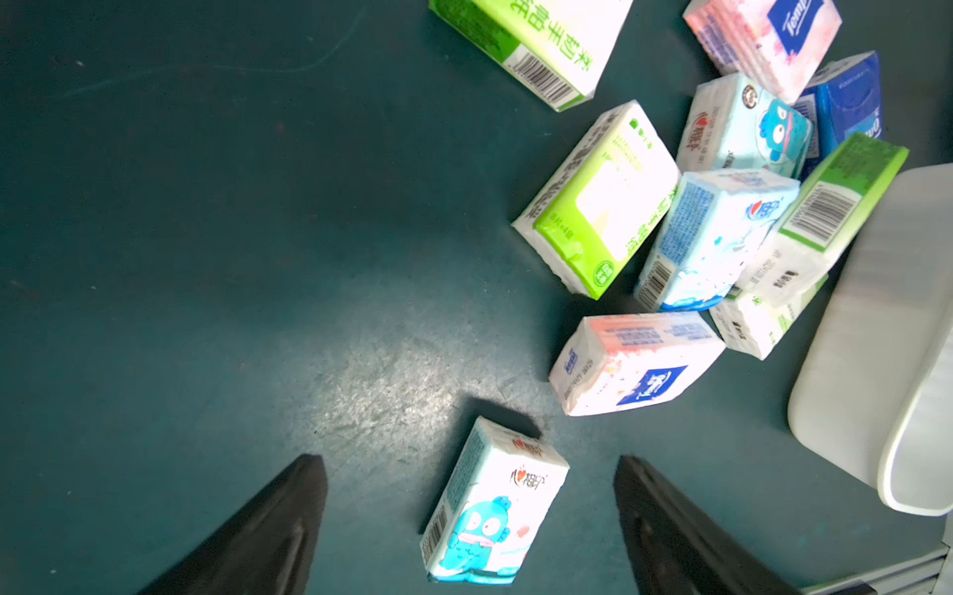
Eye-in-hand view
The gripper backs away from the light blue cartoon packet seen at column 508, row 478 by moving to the left.
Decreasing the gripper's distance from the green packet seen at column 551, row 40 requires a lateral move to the right.
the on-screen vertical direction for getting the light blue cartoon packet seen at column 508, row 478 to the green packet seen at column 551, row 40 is up
